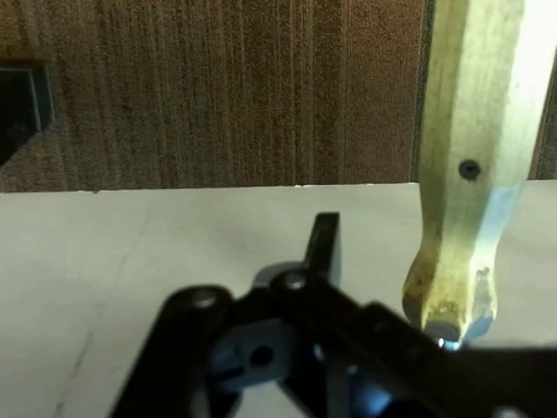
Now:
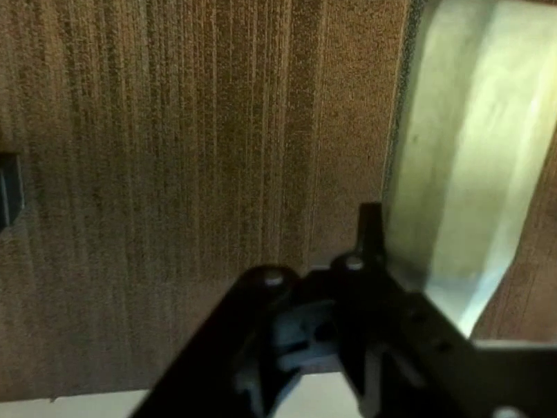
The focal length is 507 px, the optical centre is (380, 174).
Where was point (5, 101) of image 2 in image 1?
[30, 2]
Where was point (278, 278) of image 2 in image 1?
on the gripper
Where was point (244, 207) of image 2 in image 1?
[275, 119]
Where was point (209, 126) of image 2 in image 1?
[236, 28]
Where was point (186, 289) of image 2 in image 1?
hidden
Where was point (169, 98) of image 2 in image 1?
out of view
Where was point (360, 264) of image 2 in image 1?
on the gripper
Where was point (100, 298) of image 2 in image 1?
hidden
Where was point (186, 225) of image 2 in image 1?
[218, 140]
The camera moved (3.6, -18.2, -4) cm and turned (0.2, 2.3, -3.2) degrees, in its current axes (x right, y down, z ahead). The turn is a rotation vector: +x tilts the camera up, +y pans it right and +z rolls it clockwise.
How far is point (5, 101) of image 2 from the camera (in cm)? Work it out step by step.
Match in image 1: (30, 2)
Lens distortion: small
Corrected for the turn = (30, 2) rotated by (-0.2, -2.3, 3.2) degrees = (10, -21)
Disparity in y = -21 - 101 = -122 px
Pixels from centre = -21 - 174 = -195 px
Depth = (focal length × move down - pixels from centre × move ahead) / disparity = (507 × (-18.2) - (-195) × (-4)) / (-122) = (-9227.4 - 780) / (-122) = -10007.4 / (-122) = 82.0 cm
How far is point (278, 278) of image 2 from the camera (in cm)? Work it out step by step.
Match in image 1: it moves with the camera, so can't triangulate
Estimated depth ≈ 11.4 cm
